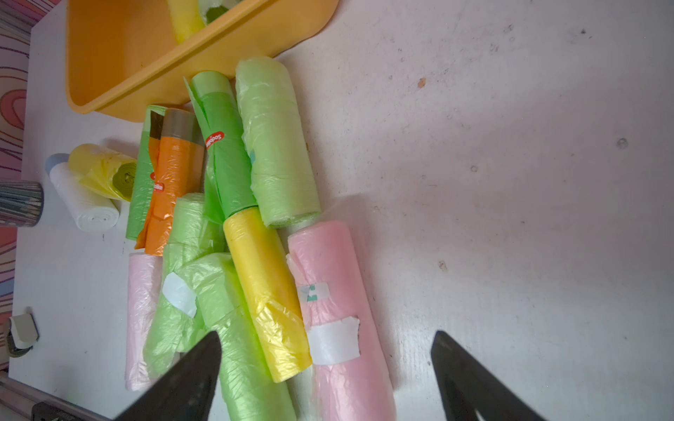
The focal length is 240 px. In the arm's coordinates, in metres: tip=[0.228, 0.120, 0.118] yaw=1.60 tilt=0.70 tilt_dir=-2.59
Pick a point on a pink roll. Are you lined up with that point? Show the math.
Pink roll: pixel (338, 310)
Going straight down, the gripper lands at: (378, 293)
Gap right in the picture ~ -0.019 m
Gap up in the picture ~ -0.005 m
Picture right, in the arm's axes = (cos(yaw), sin(yaw)) = (cos(1.60), sin(1.60)) = (-0.029, 1.000)
Picture up, in the arm's axes = (-sin(yaw), cos(yaw)) = (-1.000, -0.029)
Move = gap right * picture right + gap up * picture up = -0.019 * (-0.029, 1.000) + (-0.005) * (-1.000, -0.029) = (0.006, -0.019) m
New position = tip + move = (0.228, 0.120) + (0.006, -0.019) = (0.234, 0.101) m
Distance to move = sqrt(0.006**2 + (-0.019)**2) = 0.01992 m
Lined up (within 0.02 m)? 0.01992 < 0.02, so yes
